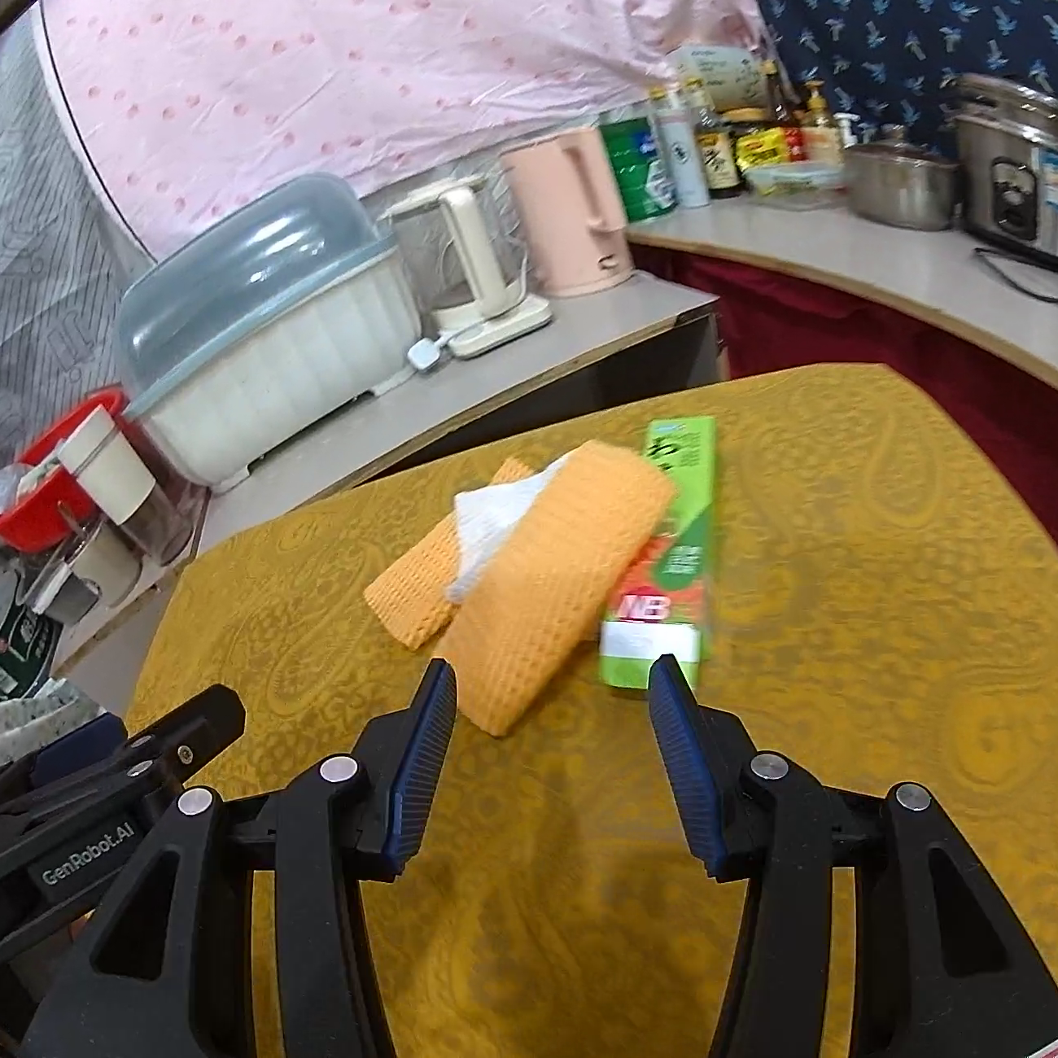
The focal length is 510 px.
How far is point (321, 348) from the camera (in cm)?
51.0
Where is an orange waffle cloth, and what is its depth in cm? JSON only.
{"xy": [537, 596], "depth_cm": 21.8}
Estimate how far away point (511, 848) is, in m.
0.176
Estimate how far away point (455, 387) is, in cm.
54.5
